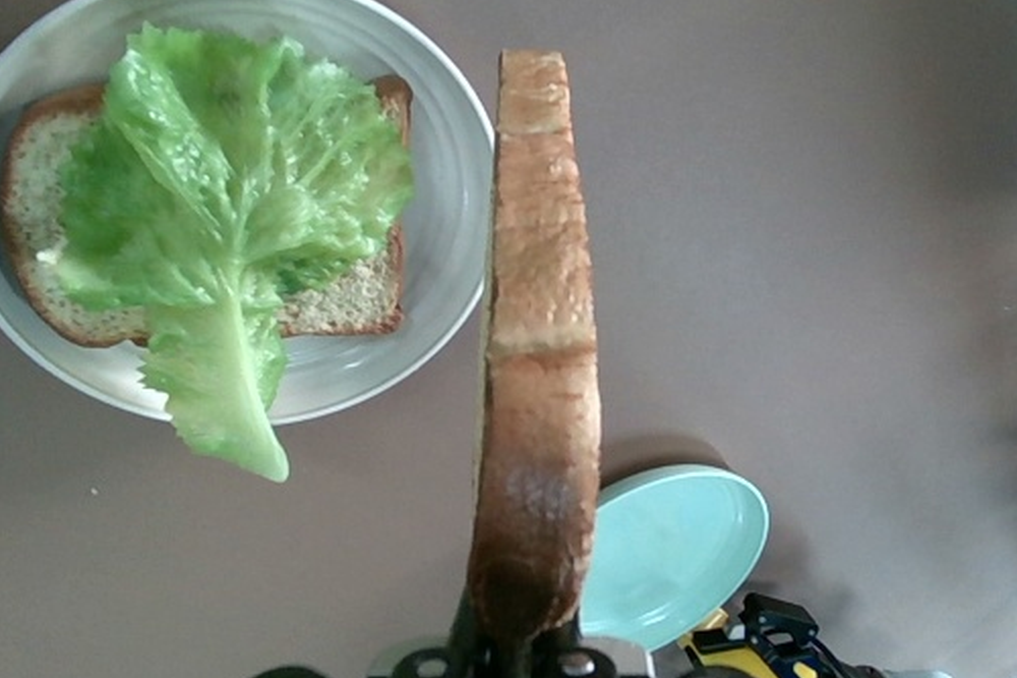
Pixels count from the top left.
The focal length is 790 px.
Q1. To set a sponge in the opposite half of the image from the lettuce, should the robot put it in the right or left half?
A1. right

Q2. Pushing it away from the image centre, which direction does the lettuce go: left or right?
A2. left

